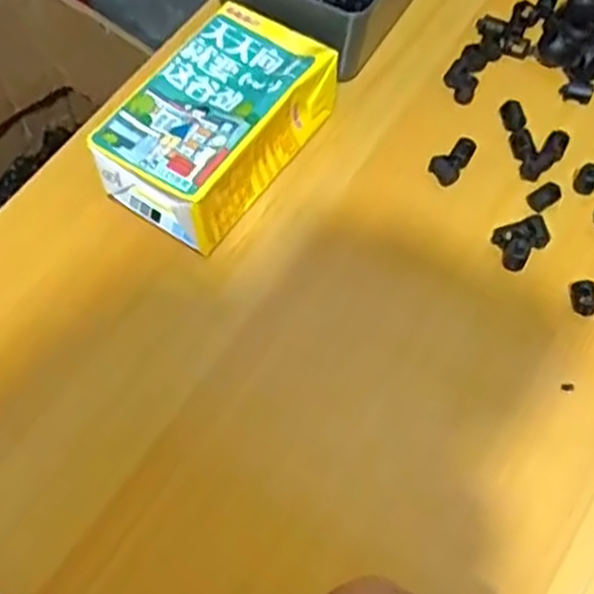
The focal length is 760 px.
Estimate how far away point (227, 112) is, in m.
0.34
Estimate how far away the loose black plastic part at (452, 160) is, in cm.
36.3
